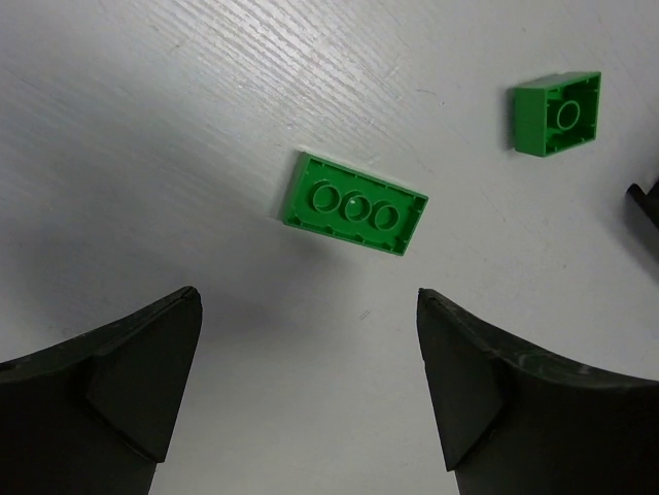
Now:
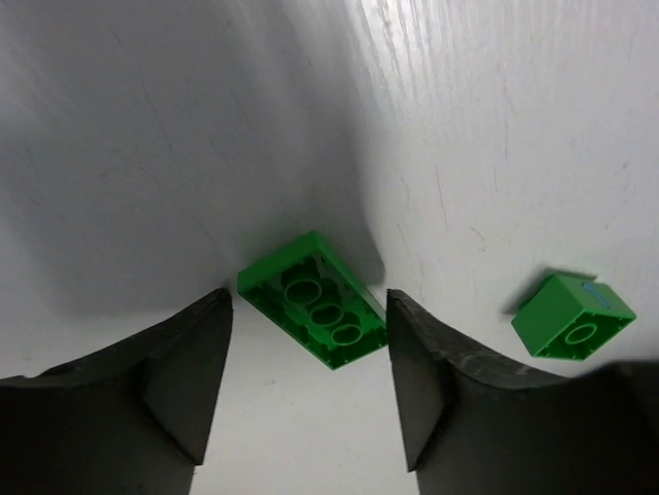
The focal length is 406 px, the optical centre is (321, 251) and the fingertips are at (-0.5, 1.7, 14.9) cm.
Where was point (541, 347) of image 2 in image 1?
[543, 145]
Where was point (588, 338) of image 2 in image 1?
[579, 117]
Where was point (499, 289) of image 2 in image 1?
[483, 127]
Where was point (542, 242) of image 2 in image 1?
[483, 71]
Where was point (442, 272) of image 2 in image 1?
[424, 137]
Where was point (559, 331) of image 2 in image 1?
[543, 120]
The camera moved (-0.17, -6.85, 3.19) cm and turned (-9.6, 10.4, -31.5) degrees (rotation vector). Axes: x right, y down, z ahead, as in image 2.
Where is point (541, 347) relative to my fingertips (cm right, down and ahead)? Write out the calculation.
Same point in image 1: (543, 145)
Lens distortion: small
Corrected for the turn = (543, 145) rotated by (9.6, -10.4, 31.5) degrees = (501, 193)
Disparity in y = 193 − 347 = -154 px
Pixels from centre = 193 − 251 = -58 px
Depth = (focal length × move down − pixels from centre × move ahead) / disparity = (406 × (-6.85) − (-58) × 3.19) / (-154) = (-2781.1 − (-185.02)) / (-154) = -2596.08 / (-154) = 16.9 cm
Right of the camera = (x − centre x) × depth / focal length = (541 − 321) × 16.9 / 406 = 9.2 cm
Down from the camera = (y − centre y) × depth / focal length = (347 − 251) × 16.9 / 406 = 4.0 cm
From the fingertips = (right, down, depth) − fingertips = (9.2, 4.0, 16.9) − (-0.5, 1.7, 14.9) = (9.7, 2.3, 2.0) cm
Would the fingertips close on that exact spot? no
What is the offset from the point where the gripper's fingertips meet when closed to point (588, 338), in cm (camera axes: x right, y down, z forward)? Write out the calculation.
Same point in image 1: (579, 117)
Lens distortion: small
Corrected for the turn = (579, 117) rotated by (9.6, -10.4, 31.5) degrees = (541, 189)
Disparity in y = 189 − 338 = -149 px
Pixels from centre = 189 − 251 = -62 px
Depth = (focal length × move down − pixels from centre × move ahead) / disparity = (406 × (-6.85) − (-62) × 3.19) / (-149) = (-2781.1 − (-197.78)) / (-149) = -2583.32 / (-149) = 17.3 cm
Right of the camera ≈ 11.5 cm
Down from the camera ≈ 3.8 cm
From the fingertips = (right, down, depth) − fingertips = (11.5, 3.8, 17.3) − (-0.5, 1.7, 14.9) = (12.0, 2.1, 2.4) cm
Would the fingertips close on that exact spot? no
